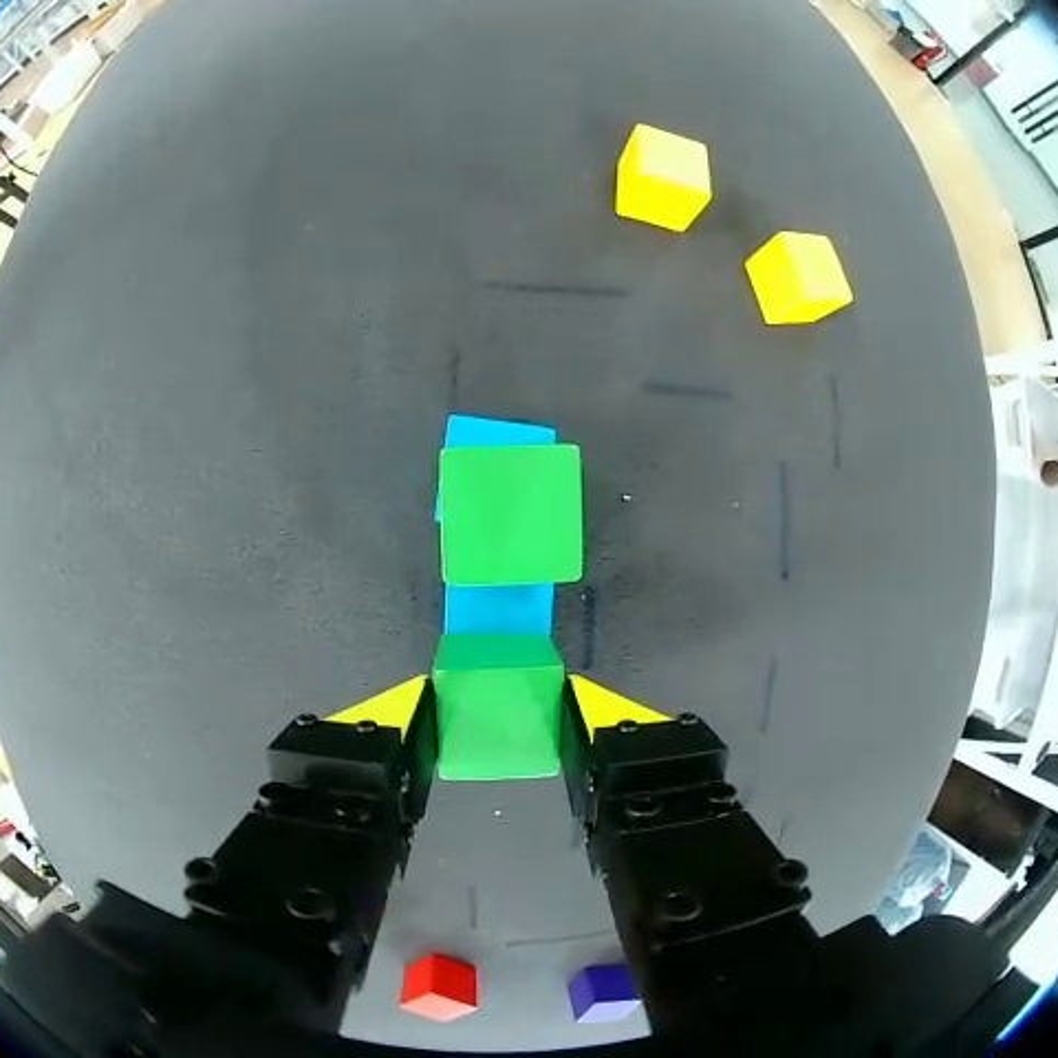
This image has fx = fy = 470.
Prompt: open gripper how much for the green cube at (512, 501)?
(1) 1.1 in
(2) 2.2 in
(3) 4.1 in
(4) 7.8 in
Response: 1

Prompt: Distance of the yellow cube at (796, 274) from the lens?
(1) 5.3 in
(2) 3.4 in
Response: 1

